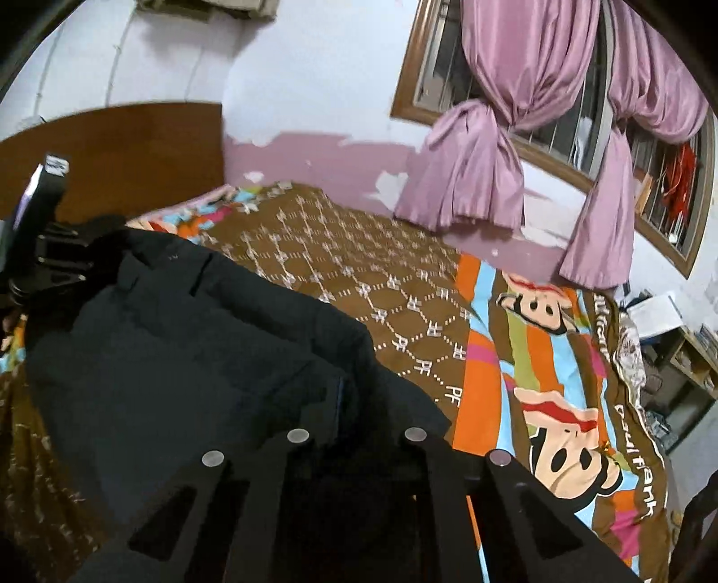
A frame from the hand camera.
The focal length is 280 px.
distant one of point <521, 172>, point <485, 450>: Point <521, 172>.
Distance (point <179, 180>, point <412, 164>): 102.0 cm.
point <412, 164> z distance from camera: 98.1 cm.
point <341, 195> depth (from camera): 114.7 cm.
point <522, 435>-point <549, 176> closer to camera: Point <522, 435>.
depth reading for point <179, 180>: 95.5 cm.
